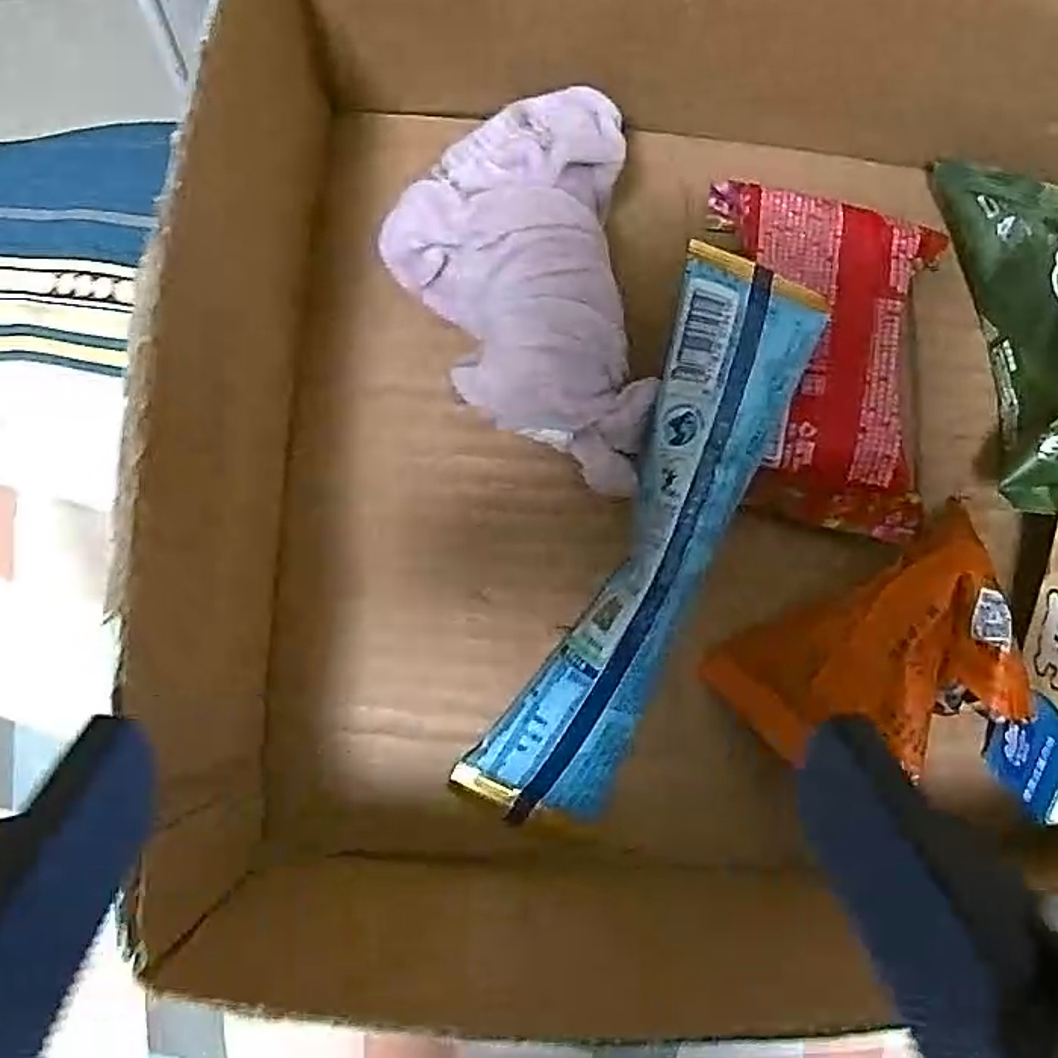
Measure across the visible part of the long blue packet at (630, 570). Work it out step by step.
Physical size ≈ 16.7 cm
Opposite edges: (516, 821), (768, 272)
Size in the image = √((768 - 516)² + (821 - 272)²) = 604 px
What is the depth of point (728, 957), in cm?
18.1
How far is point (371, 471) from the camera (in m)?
0.270
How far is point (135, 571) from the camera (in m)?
0.166
